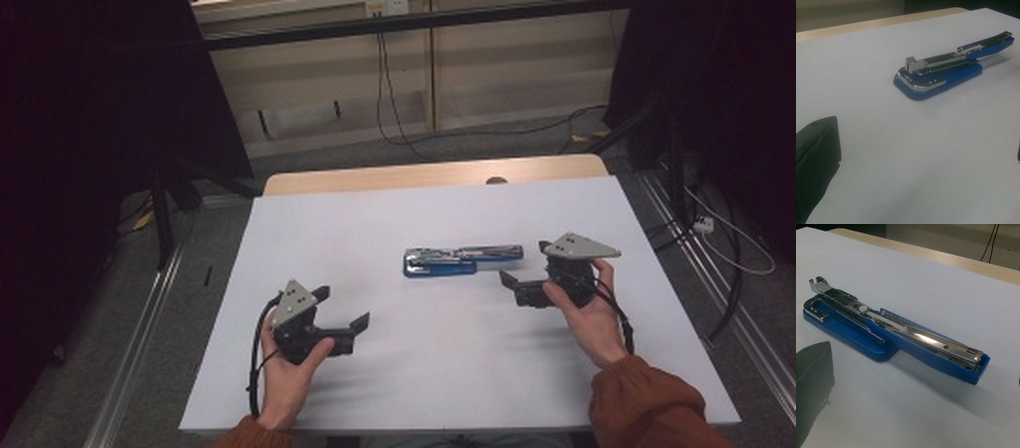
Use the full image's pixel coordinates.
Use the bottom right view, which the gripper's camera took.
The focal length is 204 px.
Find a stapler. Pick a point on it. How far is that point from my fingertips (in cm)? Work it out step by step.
Where the fingertips would meet: pixel (923, 347), depth ≈ 11.2 cm
Stapler: pixel (897, 333), depth ≈ 17.7 cm
Forward = object depth - fingertip depth = 17.7 - 11.2 = 6.5 cm
Right of the fingertips ≈ -1.8 cm
Down from the fingertips ≈ -0.8 cm
Total distance = √(forward² + right² + down²) = √(6.5² + (-1.8)² + (-0.8)²) = 6.8 cm
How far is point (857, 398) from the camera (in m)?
0.17
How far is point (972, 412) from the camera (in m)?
0.16
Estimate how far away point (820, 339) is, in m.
0.22
